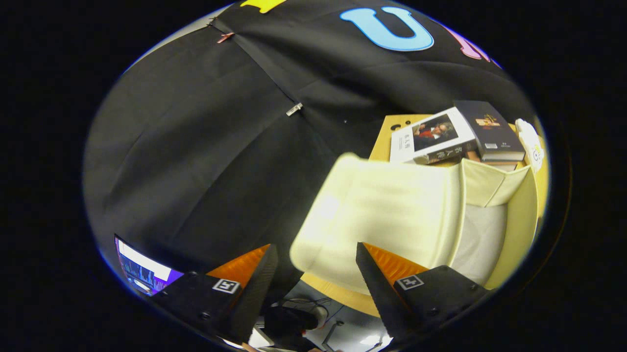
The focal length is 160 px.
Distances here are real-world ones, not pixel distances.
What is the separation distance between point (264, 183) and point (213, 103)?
1.520 ft

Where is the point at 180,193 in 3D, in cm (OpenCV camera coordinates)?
(-50.4, 4.8, 42.7)

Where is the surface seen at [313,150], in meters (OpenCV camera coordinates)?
(-0.026, -0.199, 0.864)

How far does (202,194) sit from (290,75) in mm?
736

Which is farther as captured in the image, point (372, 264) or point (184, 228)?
point (184, 228)

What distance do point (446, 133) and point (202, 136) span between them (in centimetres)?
79.5

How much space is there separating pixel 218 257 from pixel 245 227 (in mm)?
217

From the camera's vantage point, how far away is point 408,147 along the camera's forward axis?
0.426 metres

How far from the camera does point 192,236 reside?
0.455 meters

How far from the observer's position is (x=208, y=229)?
0.508 metres

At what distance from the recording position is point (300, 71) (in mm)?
580

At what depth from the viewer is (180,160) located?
41.8 centimetres

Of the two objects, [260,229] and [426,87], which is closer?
[426,87]

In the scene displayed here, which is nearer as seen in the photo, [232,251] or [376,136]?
[232,251]

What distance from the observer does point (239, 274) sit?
0.084 metres

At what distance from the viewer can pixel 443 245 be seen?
24.0 cm

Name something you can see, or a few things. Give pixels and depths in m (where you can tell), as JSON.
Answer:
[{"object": "lit screen", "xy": [142, 269]}, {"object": "pale cream storage box", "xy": [490, 230]}, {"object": "wooden table", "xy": [387, 139], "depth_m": 0.592}]

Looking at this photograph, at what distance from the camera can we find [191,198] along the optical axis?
462mm
